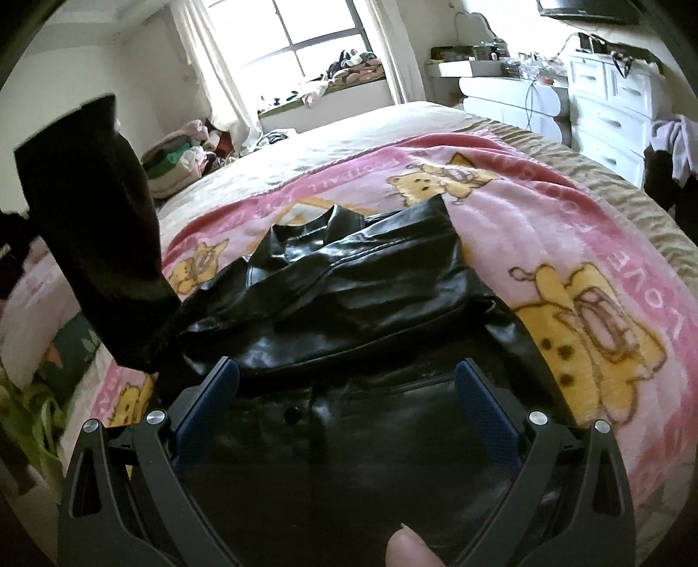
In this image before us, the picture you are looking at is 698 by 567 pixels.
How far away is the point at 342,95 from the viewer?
2.229 meters

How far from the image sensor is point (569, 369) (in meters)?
0.161

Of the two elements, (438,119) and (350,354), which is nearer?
(350,354)

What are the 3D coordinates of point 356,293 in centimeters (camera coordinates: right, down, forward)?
(0.9, 0.6, 27.8)

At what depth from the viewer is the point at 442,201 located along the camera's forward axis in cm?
32.9

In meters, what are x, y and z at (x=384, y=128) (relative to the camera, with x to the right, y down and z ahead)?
(0.151, -0.639, 0.942)

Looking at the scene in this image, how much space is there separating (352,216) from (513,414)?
0.380 m

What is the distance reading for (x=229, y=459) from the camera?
19.6cm

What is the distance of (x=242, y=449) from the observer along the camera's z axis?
203 millimetres

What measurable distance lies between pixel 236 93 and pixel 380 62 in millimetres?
1467

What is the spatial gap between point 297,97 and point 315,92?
194 millimetres

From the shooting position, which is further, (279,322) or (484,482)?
(279,322)

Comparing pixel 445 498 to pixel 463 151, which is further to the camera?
pixel 463 151

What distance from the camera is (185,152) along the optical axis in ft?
5.300

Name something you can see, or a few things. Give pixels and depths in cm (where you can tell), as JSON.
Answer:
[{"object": "pink cartoon blanket", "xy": [545, 227], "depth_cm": 29.0}, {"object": "black leather jacket", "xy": [349, 279], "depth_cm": 29.0}, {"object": "raised sleeve", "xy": [96, 244]}]

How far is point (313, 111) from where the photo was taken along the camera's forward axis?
2312mm

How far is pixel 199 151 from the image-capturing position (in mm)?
1701

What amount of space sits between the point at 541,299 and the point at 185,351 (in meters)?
0.424
